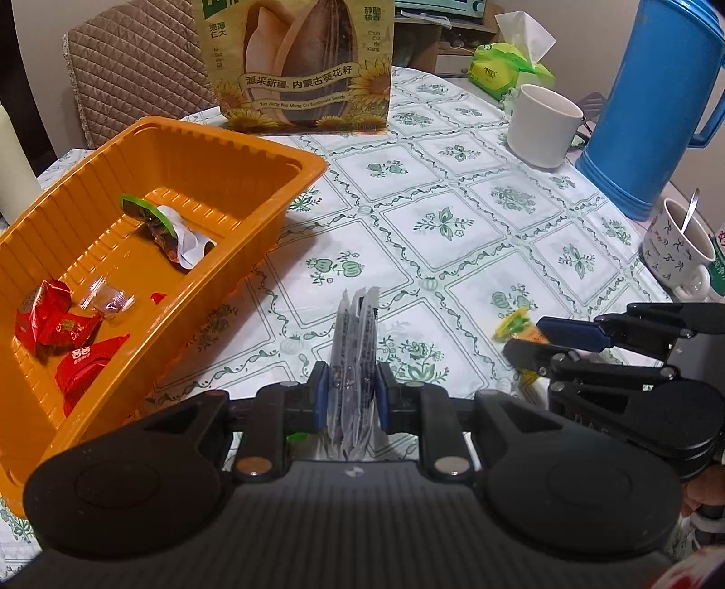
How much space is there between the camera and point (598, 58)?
0.633 metres

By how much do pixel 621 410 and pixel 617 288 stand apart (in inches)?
8.17

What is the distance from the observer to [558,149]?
0.319 meters

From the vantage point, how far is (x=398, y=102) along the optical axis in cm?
42.2

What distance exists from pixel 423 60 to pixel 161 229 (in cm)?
111.6

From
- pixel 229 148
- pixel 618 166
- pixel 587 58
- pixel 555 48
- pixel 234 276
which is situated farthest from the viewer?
pixel 555 48

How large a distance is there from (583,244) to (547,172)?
0.122 m

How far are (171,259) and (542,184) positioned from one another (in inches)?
14.62

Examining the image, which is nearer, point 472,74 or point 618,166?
point 618,166

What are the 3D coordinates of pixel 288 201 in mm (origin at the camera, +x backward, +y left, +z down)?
(-184, 37, -48)

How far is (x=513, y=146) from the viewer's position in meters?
0.354

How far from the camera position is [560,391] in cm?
12.4

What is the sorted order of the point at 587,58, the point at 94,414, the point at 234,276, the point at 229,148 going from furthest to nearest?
1. the point at 587,58
2. the point at 229,148
3. the point at 234,276
4. the point at 94,414

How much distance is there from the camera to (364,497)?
0.171 ft

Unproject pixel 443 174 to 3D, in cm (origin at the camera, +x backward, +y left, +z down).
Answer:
(-31.6, -8.9, -11.2)

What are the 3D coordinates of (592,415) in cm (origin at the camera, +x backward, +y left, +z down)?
(-10.2, -9.4, 5.1)

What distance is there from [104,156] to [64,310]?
0.140m

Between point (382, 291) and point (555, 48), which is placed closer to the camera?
point (382, 291)

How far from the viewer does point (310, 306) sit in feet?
0.712

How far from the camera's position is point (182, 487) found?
49 mm

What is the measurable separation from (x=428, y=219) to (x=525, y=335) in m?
0.126

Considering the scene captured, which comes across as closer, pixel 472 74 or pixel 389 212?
pixel 389 212

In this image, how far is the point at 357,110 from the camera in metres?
0.337
